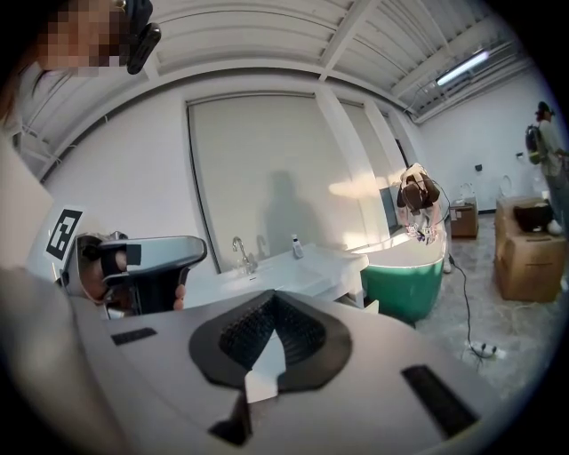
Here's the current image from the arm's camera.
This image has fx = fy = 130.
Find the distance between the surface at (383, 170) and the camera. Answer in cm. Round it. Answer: approximately 145 cm
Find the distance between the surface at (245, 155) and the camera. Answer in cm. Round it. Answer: approximately 102 cm
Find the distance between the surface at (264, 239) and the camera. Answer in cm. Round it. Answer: approximately 102 cm
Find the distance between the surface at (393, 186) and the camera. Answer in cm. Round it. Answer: approximately 154 cm
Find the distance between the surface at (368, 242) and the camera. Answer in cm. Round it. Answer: approximately 131 cm
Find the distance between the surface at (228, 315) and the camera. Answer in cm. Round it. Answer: approximately 7 cm
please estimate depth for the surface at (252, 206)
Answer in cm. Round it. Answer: approximately 101 cm
